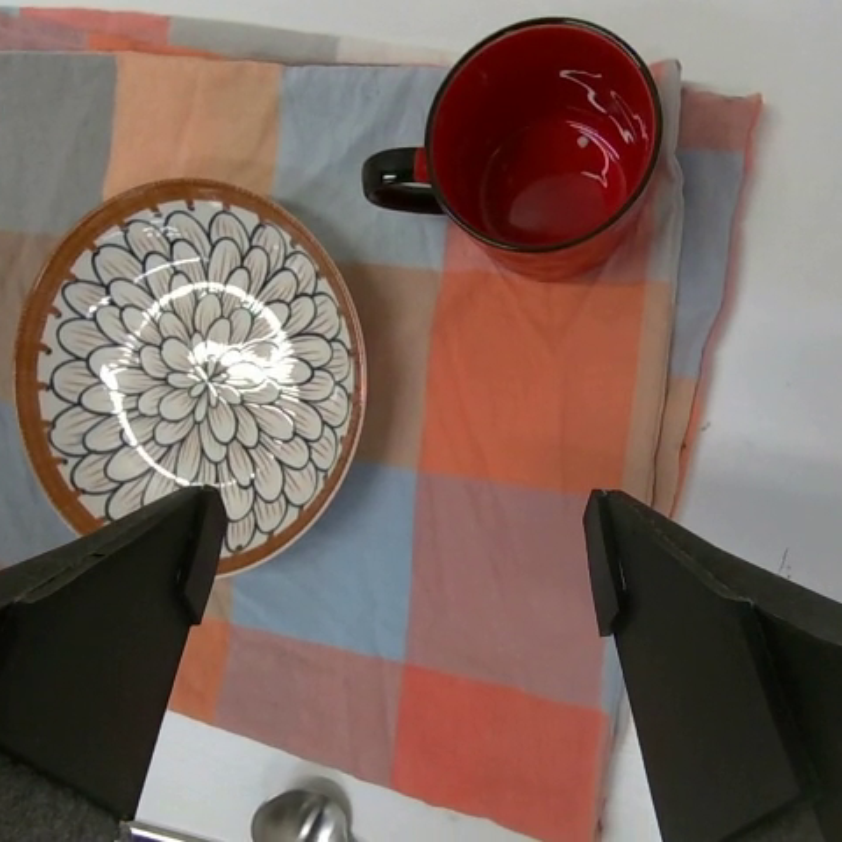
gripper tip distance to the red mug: 239mm
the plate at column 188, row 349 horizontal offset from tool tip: Left by 128mm
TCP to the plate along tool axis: 191mm
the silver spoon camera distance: 361mm
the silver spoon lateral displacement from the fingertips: Left by 61mm
